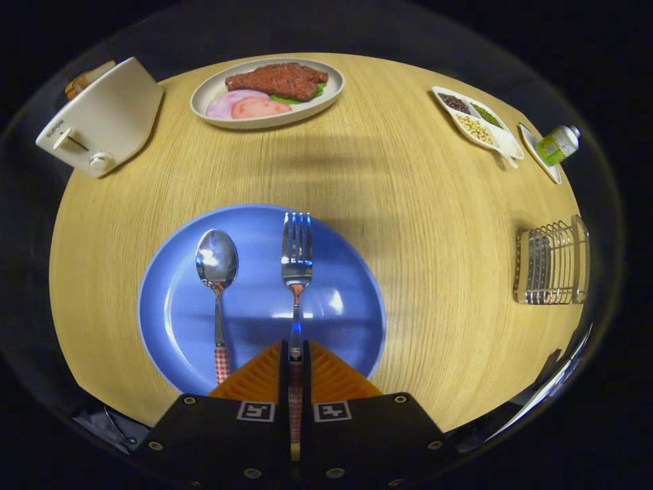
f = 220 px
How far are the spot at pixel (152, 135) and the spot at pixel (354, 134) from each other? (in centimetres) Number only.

29.0

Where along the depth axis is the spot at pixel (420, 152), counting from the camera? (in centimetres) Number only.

22.3

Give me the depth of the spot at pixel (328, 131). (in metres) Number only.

0.222

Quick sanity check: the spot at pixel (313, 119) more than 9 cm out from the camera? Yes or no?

Yes.

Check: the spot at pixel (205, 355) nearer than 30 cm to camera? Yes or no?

Yes.

